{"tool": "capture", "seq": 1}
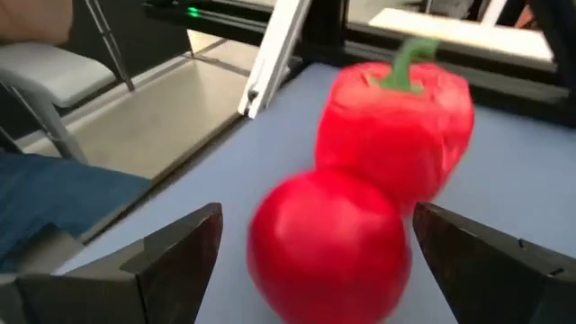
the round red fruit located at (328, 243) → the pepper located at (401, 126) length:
0.054 m
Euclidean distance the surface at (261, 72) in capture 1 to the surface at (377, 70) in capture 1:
0.130 m
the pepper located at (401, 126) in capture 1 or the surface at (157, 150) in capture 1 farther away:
The surface at (157, 150) in capture 1
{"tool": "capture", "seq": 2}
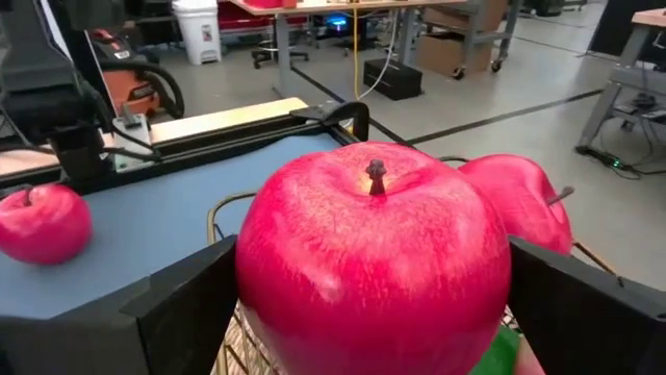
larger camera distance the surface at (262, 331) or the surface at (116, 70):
The surface at (116, 70)
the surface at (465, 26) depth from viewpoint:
3.068 m
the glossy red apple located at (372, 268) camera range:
0.068 m
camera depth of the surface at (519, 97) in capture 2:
2.910 m
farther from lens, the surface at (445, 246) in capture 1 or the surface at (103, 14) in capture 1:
The surface at (103, 14) in capture 1
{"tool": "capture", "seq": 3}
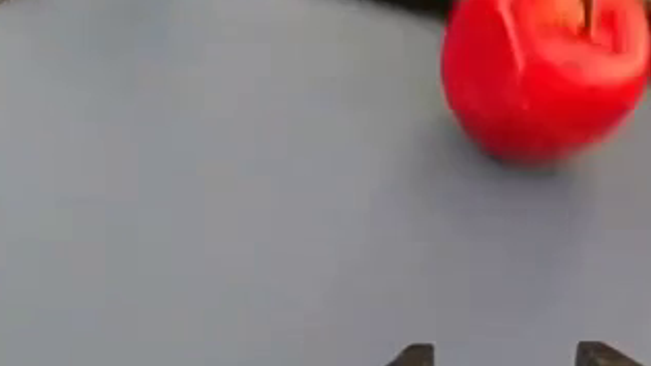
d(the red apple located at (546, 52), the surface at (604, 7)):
0.028 m
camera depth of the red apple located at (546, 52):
0.235 m
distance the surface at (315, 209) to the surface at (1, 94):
0.133 m
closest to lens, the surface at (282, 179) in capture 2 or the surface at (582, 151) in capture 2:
The surface at (282, 179) in capture 2
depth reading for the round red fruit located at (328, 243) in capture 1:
0.094 m
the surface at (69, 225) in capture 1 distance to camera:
0.400 m
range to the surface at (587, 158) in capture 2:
2.106 m
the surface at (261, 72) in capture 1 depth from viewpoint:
0.240 m
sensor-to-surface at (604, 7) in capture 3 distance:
0.236 m
